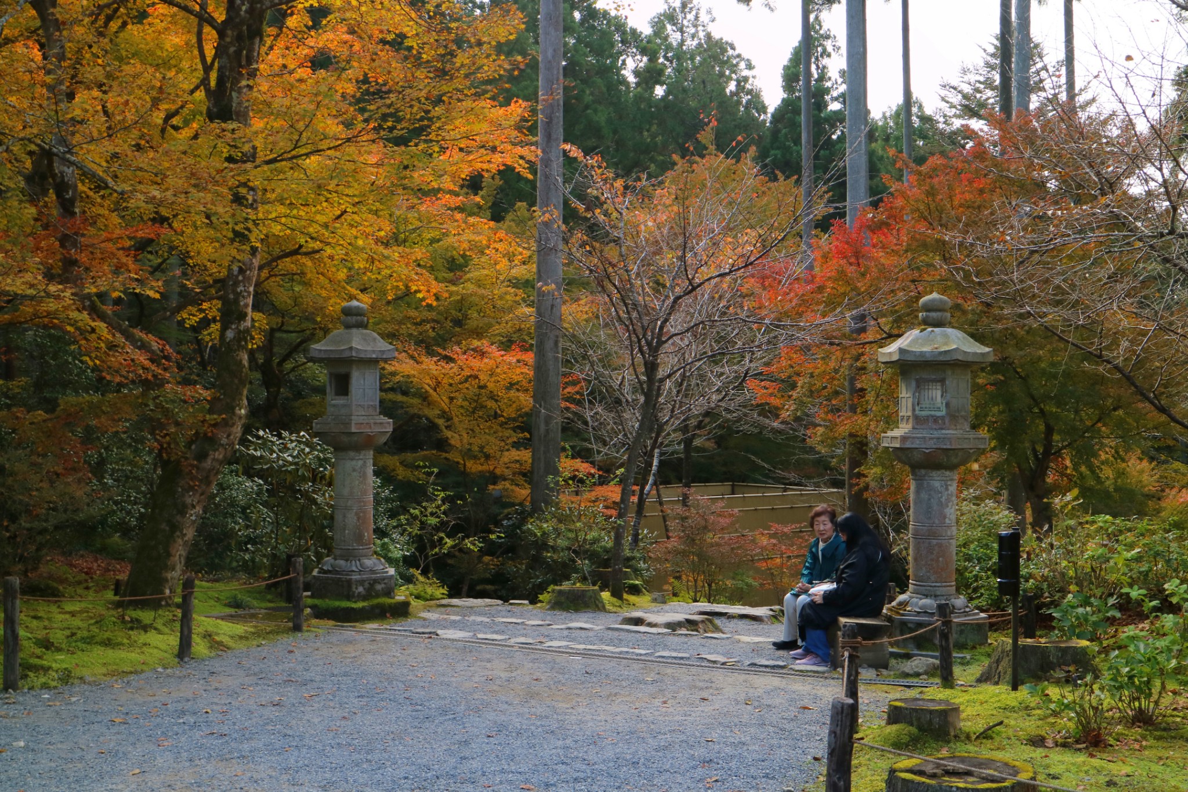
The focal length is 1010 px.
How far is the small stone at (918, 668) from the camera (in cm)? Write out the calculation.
Opposite edges: (900, 665), (938, 670)
Actual size ≈ 30.8 cm
Size in pixels = sqrt((938 - 900)^2 + (670 - 665)^2) = 38 px
Distance = focal length * actual size / size in pixels = 1010 * 30.8 / 38 = 818.6 cm
